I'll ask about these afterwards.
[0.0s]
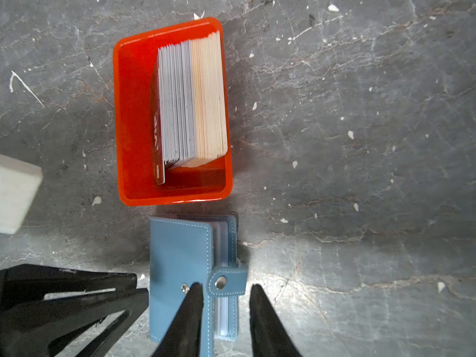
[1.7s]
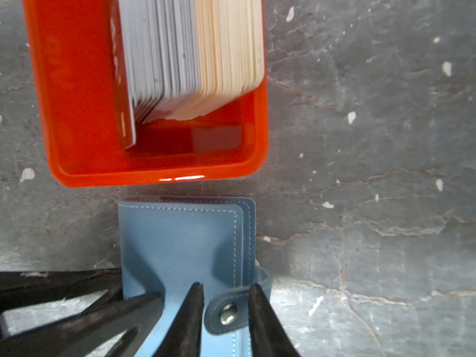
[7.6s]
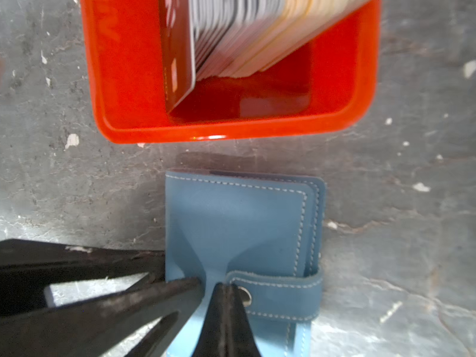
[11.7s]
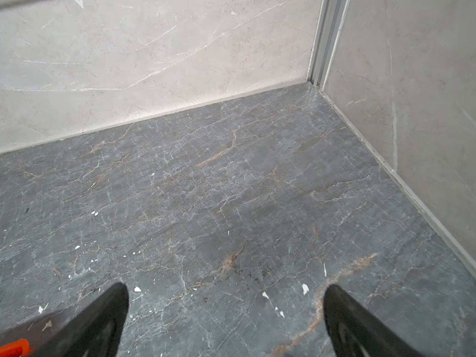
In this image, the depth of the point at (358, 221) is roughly 11.2 inches.
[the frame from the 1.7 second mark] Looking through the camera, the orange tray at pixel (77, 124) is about 3.6 inches away.
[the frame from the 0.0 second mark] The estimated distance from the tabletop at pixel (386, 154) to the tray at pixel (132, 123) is 8.5 inches.
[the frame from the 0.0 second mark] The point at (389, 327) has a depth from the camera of 6.5 inches.
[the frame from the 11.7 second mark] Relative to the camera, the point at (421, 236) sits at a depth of 10.6 inches.
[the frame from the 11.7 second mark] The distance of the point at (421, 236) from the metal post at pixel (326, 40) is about 15.2 inches.
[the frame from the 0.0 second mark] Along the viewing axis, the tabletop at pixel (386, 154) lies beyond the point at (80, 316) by 2.3 inches.
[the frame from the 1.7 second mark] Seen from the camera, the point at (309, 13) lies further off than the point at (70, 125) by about 0.8 inches.
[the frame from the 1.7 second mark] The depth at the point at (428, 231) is 4.7 inches.
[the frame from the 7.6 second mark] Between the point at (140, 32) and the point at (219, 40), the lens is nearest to the point at (219, 40).
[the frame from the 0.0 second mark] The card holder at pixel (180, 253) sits 6.5 inches from the camera.
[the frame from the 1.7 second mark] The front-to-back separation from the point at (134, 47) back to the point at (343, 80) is 1.6 inches.
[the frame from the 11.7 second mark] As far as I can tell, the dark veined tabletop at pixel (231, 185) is 13.0 inches from the camera.
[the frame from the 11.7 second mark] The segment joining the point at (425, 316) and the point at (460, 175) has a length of 7.2 inches.
